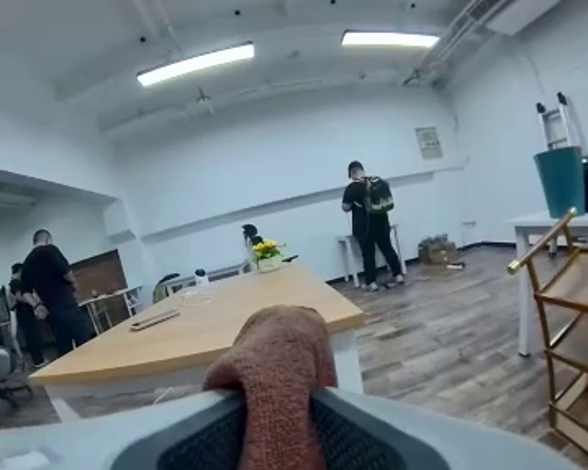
Next, the distance between the surface at [94, 267] and the surface at [356, 117]. (in metres) No need to be exact. Format: JSON
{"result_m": 5.0}
What distance is the surface at [87, 249] from the camera at (metres)? No need to be exact. Format: JSON
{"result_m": 3.4}
What distance is the surface at [123, 151] from the camera at (metres)? No need to be exact. Format: JSON
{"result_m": 3.4}
I need the actual distance from the surface at [266, 200] to the surface at [87, 249], not the on-screen one. (in metres) No need to be exact. Format: JSON
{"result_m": 3.1}
What distance separates the surface at [123, 151] from the surface at [379, 128] (metres)? No need to be exact. Format: JSON
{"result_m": 4.1}
What's the z-distance of the surface at [94, 267] from the camera (metres)? No need to be exact. Format: JSON
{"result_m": 3.4}
For this image, determine the depth of the surface at [356, 117]. (in metres) No need to be exact. Format: JSON
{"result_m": 3.8}
